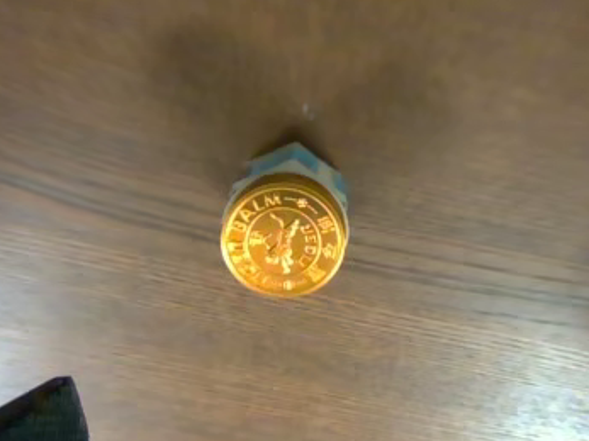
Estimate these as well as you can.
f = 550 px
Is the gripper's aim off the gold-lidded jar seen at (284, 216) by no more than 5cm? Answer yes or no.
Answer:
yes
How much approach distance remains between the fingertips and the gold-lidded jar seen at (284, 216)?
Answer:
about 8cm
